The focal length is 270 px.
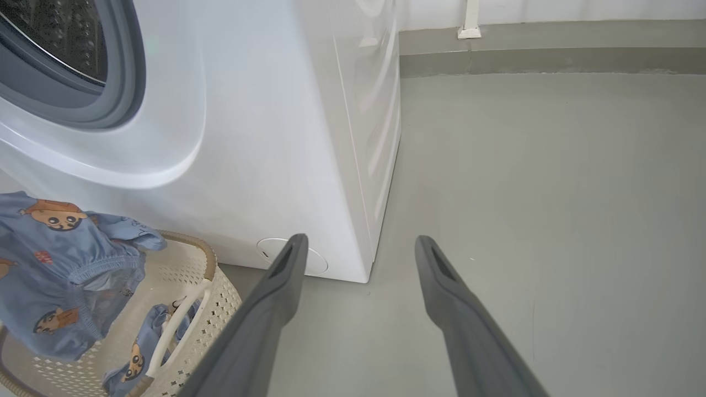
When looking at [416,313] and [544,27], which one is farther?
[544,27]

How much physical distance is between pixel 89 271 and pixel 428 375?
0.399 m

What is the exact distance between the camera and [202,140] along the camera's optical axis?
9.54 inches

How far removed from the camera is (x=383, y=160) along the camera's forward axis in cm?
44.1

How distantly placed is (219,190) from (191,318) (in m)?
0.161

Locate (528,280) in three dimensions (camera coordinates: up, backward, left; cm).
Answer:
(-12.0, -38.5, -25.5)

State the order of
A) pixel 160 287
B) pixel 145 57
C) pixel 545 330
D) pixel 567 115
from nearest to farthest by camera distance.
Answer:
pixel 145 57
pixel 545 330
pixel 160 287
pixel 567 115

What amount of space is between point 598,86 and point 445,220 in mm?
598

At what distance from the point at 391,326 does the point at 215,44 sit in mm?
375

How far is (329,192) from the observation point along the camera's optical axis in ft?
0.845

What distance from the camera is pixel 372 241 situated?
40.0 centimetres

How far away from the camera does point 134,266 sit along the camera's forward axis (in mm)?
308

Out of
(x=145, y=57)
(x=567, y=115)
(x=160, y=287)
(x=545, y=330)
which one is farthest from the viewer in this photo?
(x=567, y=115)

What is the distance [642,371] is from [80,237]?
2.106 ft

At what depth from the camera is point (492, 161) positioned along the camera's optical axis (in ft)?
1.823

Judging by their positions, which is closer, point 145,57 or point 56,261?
point 145,57

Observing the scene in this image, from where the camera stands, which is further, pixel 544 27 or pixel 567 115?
pixel 544 27

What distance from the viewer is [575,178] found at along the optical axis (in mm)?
492

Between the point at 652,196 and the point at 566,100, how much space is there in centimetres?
31.8

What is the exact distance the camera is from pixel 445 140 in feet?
2.055

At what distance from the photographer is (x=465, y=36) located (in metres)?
0.799

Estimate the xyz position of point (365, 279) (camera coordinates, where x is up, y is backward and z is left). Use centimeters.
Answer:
(-11.9, -39.0, -1.9)

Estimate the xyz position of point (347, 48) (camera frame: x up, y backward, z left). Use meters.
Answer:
(0.124, -0.223, 0.004)
